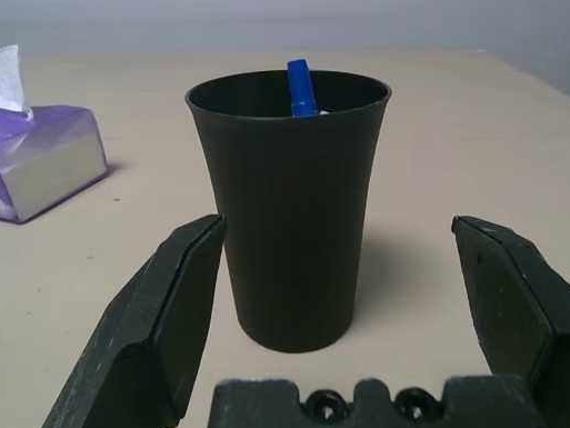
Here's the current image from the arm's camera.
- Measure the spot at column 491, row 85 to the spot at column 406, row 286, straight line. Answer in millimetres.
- 565mm.
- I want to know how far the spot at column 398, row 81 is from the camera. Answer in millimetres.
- 734mm.
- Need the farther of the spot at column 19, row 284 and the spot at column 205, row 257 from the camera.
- The spot at column 19, row 284.
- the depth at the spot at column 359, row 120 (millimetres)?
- 153mm.
